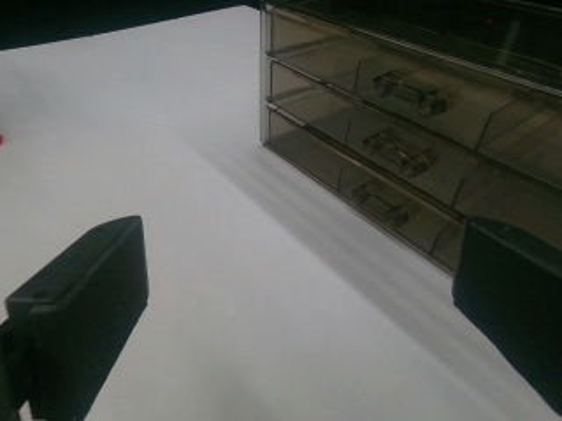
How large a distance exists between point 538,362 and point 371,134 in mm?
154

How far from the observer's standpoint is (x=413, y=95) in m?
0.18

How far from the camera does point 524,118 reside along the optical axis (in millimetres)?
150

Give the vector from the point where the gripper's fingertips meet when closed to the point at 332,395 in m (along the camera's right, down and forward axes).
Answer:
(0.019, 0.070, 0.046)

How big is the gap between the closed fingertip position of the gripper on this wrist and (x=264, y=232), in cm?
11.7

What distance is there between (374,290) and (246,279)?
0.07 m

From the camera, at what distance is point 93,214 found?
233mm

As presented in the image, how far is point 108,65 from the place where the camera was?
0.41 m

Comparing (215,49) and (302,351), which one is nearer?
(302,351)

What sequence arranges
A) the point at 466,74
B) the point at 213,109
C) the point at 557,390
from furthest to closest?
the point at 213,109
the point at 466,74
the point at 557,390

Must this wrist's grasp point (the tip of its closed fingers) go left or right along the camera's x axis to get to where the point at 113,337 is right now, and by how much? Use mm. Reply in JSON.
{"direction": "left", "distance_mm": 36}

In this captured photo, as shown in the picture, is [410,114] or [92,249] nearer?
[92,249]

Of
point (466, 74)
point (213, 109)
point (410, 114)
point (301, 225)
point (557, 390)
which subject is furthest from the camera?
point (213, 109)

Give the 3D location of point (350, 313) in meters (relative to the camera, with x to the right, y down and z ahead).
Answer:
(0.034, 0.050, 0.189)

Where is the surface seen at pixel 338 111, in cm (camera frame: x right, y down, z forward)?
(3.3, -5.8, 22.4)

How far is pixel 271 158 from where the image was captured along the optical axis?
0.943ft

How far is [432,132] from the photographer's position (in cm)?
18.1

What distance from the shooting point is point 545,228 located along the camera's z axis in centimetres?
16.1

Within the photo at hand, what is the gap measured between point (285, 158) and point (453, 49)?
0.464 ft

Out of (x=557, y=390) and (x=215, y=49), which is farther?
(x=215, y=49)

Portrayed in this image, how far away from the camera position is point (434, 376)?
0.17 meters

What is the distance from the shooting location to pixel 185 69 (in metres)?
0.41

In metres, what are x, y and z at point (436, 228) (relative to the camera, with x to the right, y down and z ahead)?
(0.080, 0.010, 0.203)

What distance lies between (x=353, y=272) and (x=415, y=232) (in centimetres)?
4.1

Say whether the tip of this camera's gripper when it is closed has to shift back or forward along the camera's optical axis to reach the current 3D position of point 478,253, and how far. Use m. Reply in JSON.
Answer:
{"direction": "back", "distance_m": 0.025}

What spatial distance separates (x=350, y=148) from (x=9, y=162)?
9.71 inches

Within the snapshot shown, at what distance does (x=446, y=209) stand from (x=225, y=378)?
13.1 centimetres
